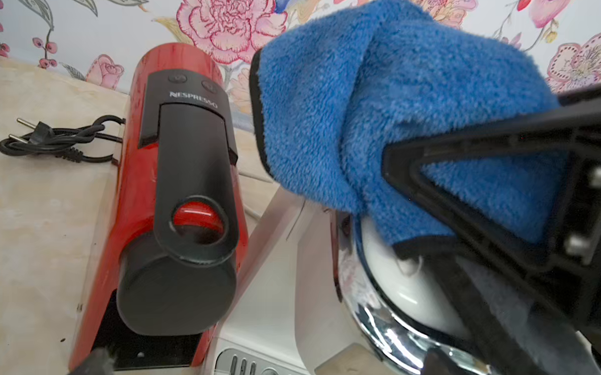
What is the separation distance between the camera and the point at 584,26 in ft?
1.996

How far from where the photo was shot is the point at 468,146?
115 millimetres

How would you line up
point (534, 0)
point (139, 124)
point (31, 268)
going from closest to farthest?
point (139, 124) < point (31, 268) < point (534, 0)

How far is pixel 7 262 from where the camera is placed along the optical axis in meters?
0.278

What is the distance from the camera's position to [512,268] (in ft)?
0.371

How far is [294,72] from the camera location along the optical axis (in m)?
0.138

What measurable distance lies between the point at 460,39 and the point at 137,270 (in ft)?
0.532

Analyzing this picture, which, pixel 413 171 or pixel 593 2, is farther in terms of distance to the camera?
pixel 593 2

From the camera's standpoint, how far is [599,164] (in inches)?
3.58

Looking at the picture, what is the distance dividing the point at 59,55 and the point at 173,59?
37.3cm

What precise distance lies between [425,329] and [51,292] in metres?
0.310

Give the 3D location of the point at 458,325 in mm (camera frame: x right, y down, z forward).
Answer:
(61, 50, 139)

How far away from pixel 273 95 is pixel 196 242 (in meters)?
0.077

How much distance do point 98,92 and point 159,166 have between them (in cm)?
41.1

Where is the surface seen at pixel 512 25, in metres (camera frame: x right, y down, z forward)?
(0.345, -0.251, 0.581)

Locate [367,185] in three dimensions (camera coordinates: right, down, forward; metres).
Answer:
(0.025, -0.001, 0.134)

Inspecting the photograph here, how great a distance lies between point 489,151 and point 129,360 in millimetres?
304

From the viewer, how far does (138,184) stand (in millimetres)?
170

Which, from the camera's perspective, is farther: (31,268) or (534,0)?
(534,0)

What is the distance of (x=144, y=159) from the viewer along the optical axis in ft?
0.594

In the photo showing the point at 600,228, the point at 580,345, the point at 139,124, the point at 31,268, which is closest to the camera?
the point at 600,228

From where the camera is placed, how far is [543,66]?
64.6 cm

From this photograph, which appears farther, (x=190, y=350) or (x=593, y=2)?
(x=593, y=2)
